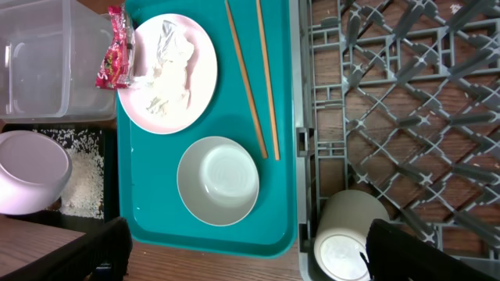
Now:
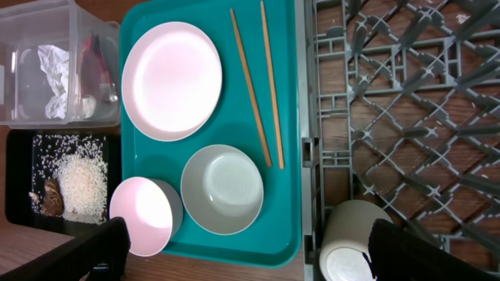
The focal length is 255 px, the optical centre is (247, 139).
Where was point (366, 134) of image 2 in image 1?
[359, 123]
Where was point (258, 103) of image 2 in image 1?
[254, 95]
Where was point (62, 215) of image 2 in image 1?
[59, 210]
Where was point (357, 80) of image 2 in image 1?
[351, 70]
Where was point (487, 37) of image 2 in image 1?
[480, 26]
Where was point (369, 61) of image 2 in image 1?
[364, 52]
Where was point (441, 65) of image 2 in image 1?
[435, 55]
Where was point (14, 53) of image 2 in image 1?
[7, 47]
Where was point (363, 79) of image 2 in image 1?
[357, 68]
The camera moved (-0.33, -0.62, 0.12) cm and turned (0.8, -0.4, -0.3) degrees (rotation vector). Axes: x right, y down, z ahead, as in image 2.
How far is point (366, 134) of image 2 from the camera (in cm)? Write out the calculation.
Same point in image 1: (359, 123)
Lens distortion: small
Without the rotation = (359, 123) rotated by (-0.8, 0.4, 0.3) degrees = (361, 127)
Disparity in y = 127 - 134 = -7 px, too small to triangulate
Depth by eye ≈ 30.7 cm
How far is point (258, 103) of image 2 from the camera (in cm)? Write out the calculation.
Same point in image 1: (254, 95)
Lens distortion: small
Without the rotation = (254, 95) rotated by (-0.8, 0.4, 0.3) degrees = (256, 99)
Disparity in y = 99 - 103 = -4 px, too small to triangulate
Depth by eye ≈ 36.3 cm
